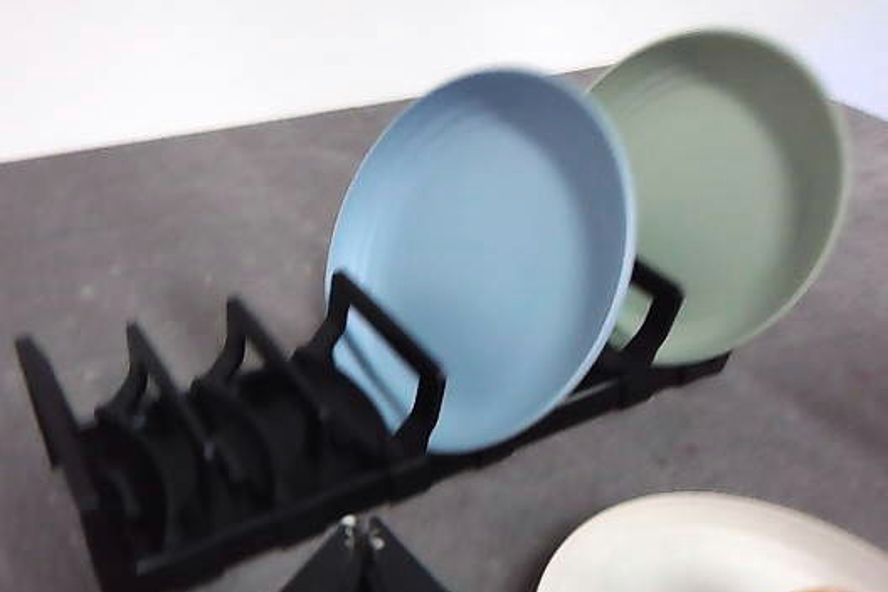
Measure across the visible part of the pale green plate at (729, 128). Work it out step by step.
Physical size ≈ 17.9 cm
Opposite edges: (698, 33), (768, 324)
Size in the image = √((768 − 698)² + (324 − 33)²) = 299 px
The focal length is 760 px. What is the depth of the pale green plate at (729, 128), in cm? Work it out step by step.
Depth = focal length × physical size / size in the image = 760 × 17.9 / 299 = 45.5 cm
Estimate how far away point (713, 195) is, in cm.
45.9
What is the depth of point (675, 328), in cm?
46.6
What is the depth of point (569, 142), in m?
0.374
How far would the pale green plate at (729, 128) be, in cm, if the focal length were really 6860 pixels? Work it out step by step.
Depth = focal length × physical size / size in the image = 6860 × 17.9 / 299 = 410.7 cm
